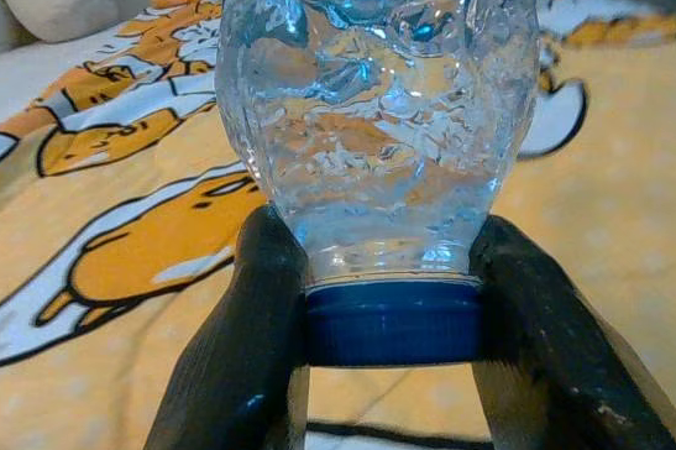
Verify: width of the blue cap located at [393, 322] > 0.9 inches? (yes/no)
no
Say the depth of the blue cap located at [393, 322]. Tell me briefly.
Estimated at 2.8 inches.
What does the blue cap located at [393, 322] measure lengthwise? Answer in a sentence.
I'd guess 1.0 inches.
